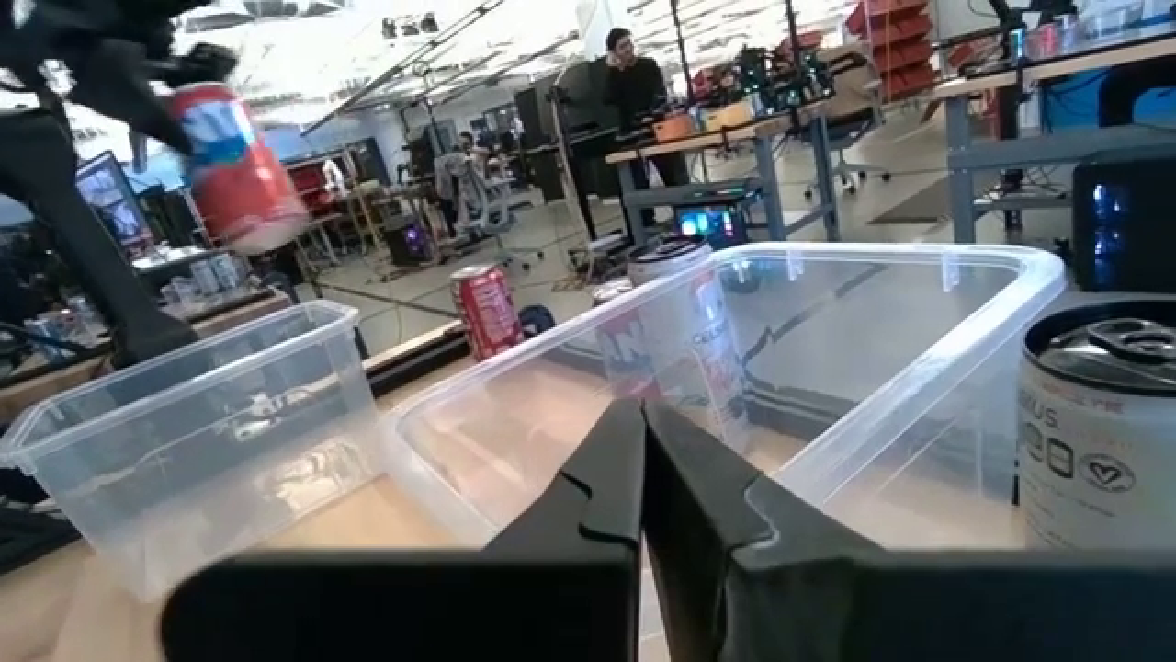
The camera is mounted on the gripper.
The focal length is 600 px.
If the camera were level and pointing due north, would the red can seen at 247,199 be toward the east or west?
West.
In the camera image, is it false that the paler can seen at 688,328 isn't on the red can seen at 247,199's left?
No.
